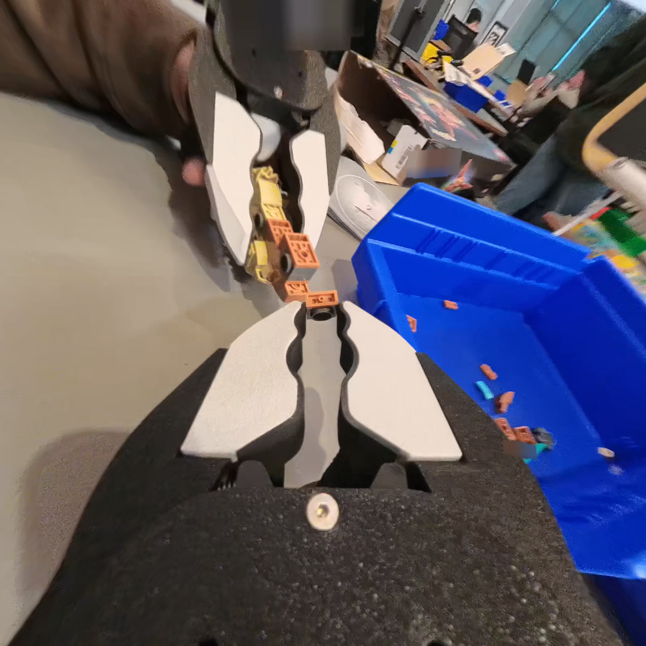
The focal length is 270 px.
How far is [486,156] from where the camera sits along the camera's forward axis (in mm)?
471

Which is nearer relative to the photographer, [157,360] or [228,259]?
[157,360]

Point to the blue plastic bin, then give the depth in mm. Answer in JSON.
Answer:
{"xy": [454, 223], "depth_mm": 225}

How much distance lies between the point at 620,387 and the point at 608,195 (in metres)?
0.299

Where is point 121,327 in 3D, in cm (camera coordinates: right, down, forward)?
(-11.9, 0.3, 15.9)

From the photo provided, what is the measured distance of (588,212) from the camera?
0.411m

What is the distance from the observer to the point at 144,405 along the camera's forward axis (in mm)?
143

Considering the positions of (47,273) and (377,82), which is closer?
(47,273)

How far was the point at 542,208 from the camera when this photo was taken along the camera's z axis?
1.522 metres

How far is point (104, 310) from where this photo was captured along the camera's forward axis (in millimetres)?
160

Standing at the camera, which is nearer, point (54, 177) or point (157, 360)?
point (157, 360)

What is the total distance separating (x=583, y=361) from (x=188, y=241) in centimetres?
42.7

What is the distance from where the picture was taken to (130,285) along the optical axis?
0.175 m

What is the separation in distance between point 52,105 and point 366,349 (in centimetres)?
34.1

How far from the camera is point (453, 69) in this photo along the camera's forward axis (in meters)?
1.937

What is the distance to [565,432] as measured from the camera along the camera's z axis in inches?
10.80

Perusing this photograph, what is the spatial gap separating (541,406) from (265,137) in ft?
1.161

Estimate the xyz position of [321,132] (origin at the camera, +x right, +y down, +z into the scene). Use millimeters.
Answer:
(-1, -131, 186)
